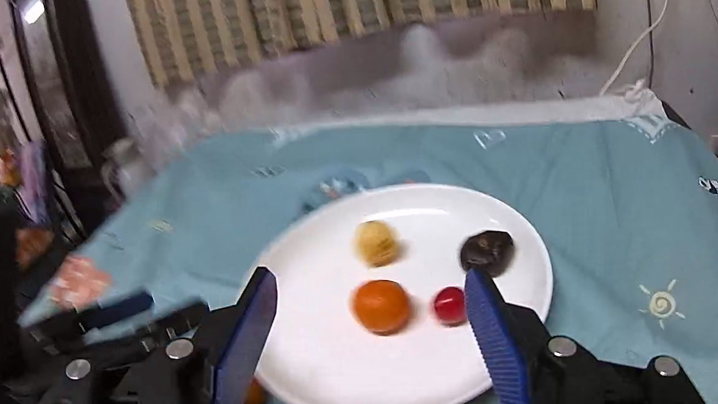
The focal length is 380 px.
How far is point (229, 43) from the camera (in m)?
1.130
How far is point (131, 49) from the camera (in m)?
1.267
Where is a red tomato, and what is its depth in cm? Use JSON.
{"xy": [448, 304], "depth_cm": 26.1}
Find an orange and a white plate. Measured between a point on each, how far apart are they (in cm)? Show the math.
Orange: pixel (379, 304), depth ≈ 26.6 cm
White plate: pixel (321, 362), depth ≈ 26.5 cm
Difference in the image plane ≈ 6.7 cm
Depth difference = 26.6 - 26.5 = 0.1 cm
Distance = √(difference in the image plane² + depth difference²) = √(6.7² + 0.1²) = 6.7 cm
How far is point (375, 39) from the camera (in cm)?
104.8
